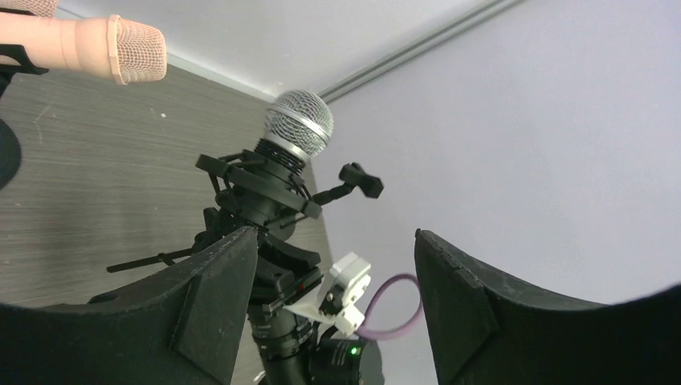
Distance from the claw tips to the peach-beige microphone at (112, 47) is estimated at 8.7 inches.
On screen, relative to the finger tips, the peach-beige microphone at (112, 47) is higher.
